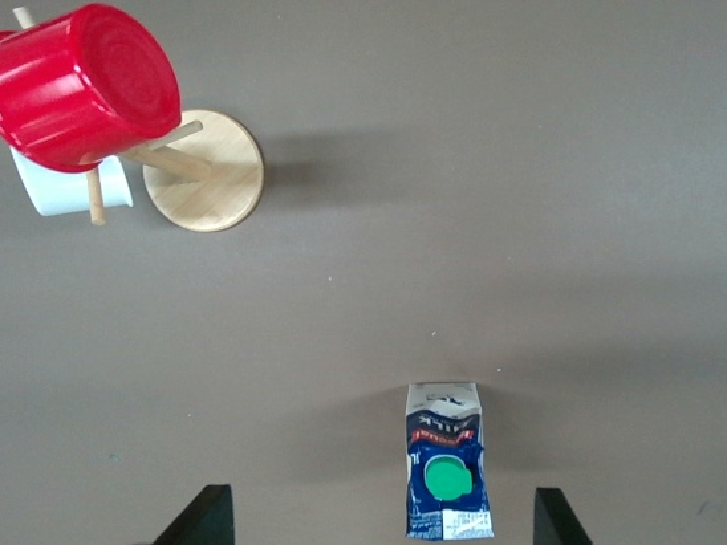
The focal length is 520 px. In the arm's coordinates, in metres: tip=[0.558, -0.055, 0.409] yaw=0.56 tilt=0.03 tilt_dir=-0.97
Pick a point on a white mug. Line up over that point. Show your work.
White mug: pixel (59, 192)
Spot straight below the gripper: (406, 336)
Gap right in the picture ≈ -0.255 m
Gap up in the picture ≈ 0.139 m
Picture right, in the arm's axes = (cos(yaw), sin(yaw)) = (cos(0.56), sin(0.56)) = (0.847, 0.531)
Picture up, in the arm's axes = (-sin(yaw), cos(yaw)) = (-0.531, 0.847)
Move = gap right × picture right + gap up × picture up = -0.255 × (0.847, 0.531) + 0.139 × (-0.531, 0.847) = (-0.290, -0.018) m
Target = tip + move = (0.558, -0.055) + (-0.290, -0.018) = (0.268, -0.073) m
Distance to move = √((-0.290)² + (-0.018)²) = 0.291 m
Lined up before moving (within 0.02 m)? 0.291 ≥ 0.02, so no
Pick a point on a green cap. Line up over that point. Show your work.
Green cap: pixel (447, 480)
Spot straight below the gripper: (406, 336)
Gap right in the picture ≈ 0.033 m
Gap up in the picture ≈ -0.082 m
Picture right, in the arm's axes = (cos(yaw), sin(yaw)) = (cos(0.56), sin(0.56)) = (0.847, 0.531)
Picture up, in the arm's axes = (-sin(yaw), cos(yaw)) = (-0.531, 0.847)
Move = gap right × picture right + gap up × picture up = 0.033 × (0.847, 0.531) + (-0.082) × (-0.531, 0.847) = (0.071, -0.052) m
Target = tip + move = (0.558, -0.055) + (0.071, -0.052) = (0.629, -0.107) m
Distance to move = √(0.071² + (-0.052)²) = 0.088 m
Lined up before moving (within 0.02 m)? 0.088 ≥ 0.02, so no
